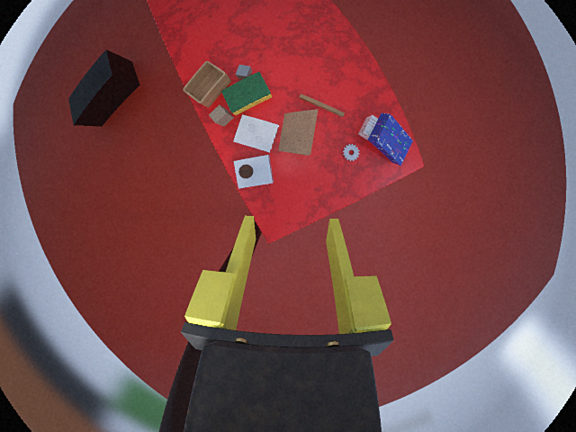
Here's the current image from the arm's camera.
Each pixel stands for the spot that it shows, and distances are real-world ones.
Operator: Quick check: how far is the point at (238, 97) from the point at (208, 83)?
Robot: around 12.6 cm
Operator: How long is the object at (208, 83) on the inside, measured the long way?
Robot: around 9.4 cm
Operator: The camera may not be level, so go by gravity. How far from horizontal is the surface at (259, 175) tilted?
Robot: around 0 degrees
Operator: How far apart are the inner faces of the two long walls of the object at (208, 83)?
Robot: around 6.8 cm
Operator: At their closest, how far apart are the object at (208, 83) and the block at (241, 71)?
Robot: around 2.1 cm
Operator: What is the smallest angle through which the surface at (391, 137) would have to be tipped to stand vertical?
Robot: around 64 degrees
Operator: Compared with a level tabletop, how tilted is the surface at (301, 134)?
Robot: around 54 degrees
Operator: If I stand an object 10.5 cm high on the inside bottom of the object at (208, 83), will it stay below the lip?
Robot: no
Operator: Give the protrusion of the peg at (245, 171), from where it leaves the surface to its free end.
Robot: around 0.9 cm
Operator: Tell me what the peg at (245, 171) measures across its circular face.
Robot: around 3.6 cm
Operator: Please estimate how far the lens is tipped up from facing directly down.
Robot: around 16 degrees
